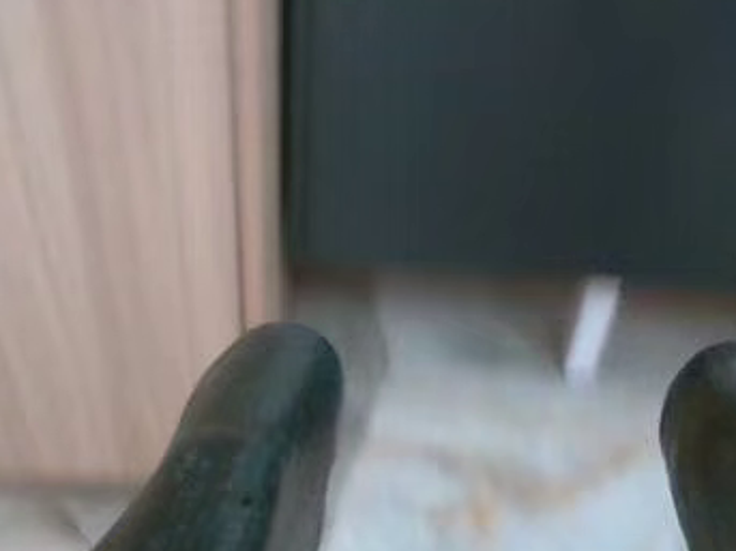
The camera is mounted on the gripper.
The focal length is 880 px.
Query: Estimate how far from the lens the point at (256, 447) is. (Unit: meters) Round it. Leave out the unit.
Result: 0.07
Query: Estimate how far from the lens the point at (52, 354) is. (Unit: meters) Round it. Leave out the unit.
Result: 0.72
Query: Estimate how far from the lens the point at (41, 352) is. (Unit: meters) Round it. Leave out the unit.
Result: 0.72
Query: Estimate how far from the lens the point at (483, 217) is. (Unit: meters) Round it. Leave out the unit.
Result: 0.85
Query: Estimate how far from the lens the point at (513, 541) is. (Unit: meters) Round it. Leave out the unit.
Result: 0.90
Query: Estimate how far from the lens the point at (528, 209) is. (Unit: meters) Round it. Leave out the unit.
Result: 0.85
